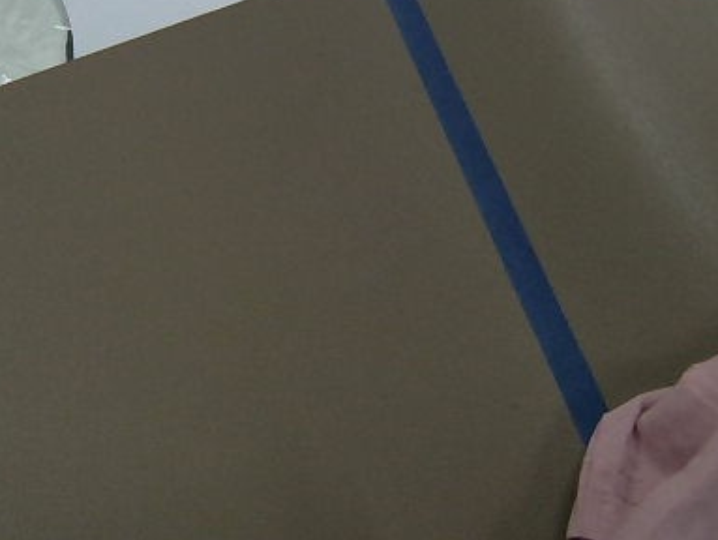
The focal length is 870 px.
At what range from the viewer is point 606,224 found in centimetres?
26.4

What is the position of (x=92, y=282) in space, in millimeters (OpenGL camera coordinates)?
(-86, -4, -282)

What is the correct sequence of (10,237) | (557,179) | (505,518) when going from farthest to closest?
(10,237)
(557,179)
(505,518)

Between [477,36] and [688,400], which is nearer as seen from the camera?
[688,400]

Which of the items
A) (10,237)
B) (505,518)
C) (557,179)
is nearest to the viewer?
(505,518)

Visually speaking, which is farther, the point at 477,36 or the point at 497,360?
the point at 477,36

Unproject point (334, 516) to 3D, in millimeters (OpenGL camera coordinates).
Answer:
(-7, -67, -243)

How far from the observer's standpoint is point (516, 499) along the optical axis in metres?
0.237

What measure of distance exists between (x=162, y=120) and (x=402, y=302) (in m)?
0.110

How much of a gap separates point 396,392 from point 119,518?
0.087 metres

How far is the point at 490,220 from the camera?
0.884 feet

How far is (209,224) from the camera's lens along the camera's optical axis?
284mm

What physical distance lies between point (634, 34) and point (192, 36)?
0.156 metres

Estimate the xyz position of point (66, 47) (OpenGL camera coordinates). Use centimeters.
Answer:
(-15.5, 11.8, -45.3)

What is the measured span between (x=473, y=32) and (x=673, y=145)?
0.077m

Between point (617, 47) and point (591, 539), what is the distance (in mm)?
156

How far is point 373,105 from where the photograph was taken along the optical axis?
292 millimetres

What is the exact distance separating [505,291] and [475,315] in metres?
0.012

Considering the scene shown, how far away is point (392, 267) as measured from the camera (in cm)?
26.8

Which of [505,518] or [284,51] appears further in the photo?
[284,51]

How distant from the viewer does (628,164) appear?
0.270 metres

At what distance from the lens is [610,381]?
0.246 m

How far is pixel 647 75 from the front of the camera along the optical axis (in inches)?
11.08
